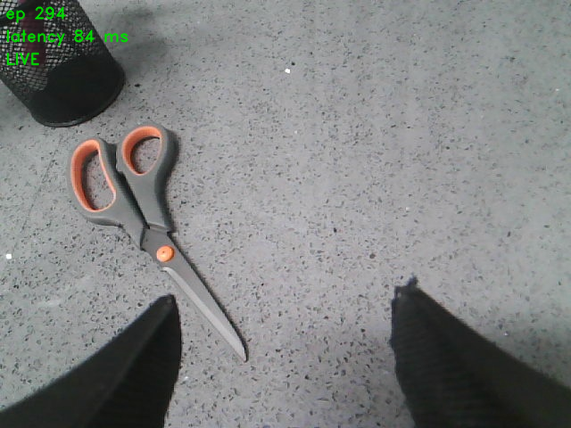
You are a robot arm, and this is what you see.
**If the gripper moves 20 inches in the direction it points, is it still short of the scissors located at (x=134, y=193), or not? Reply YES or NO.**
NO

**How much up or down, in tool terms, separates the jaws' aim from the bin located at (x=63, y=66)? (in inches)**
2.1 inches up

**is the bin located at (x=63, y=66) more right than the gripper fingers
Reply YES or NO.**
NO

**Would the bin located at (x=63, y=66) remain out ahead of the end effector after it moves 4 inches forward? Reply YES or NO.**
YES

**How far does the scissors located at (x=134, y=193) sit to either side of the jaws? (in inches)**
4.0 inches left

